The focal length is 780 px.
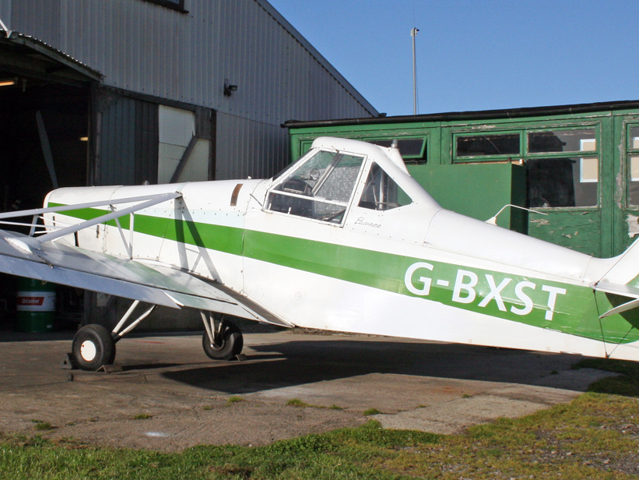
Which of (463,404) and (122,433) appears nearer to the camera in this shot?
(122,433)

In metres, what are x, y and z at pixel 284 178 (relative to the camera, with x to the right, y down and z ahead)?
(-0.40, -0.70, 8.85)

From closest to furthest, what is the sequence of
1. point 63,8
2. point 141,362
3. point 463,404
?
point 463,404 → point 141,362 → point 63,8

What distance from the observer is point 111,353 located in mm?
9087

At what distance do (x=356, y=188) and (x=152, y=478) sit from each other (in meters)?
4.49

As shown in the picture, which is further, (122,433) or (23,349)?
(23,349)

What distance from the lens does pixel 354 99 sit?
24.0 metres

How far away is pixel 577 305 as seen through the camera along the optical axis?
7202mm

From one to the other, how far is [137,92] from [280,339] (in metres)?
5.93

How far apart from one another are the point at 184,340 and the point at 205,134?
5643 millimetres

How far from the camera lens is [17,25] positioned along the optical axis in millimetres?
13754

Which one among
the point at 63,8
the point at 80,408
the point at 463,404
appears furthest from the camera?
the point at 63,8

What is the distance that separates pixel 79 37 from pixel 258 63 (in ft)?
18.2

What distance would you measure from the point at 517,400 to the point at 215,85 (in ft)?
39.0

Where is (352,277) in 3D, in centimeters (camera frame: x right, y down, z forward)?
(33, 38, 821)

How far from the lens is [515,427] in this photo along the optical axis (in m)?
6.82

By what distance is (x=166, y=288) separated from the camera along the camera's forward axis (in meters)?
8.60

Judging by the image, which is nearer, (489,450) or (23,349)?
(489,450)

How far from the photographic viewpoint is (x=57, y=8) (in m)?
14.6

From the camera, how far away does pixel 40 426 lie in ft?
19.0

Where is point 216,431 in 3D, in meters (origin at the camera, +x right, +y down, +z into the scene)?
(-0.80, 1.49, 6.07)

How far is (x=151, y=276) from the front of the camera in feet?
29.7

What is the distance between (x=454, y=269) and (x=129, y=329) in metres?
3.80
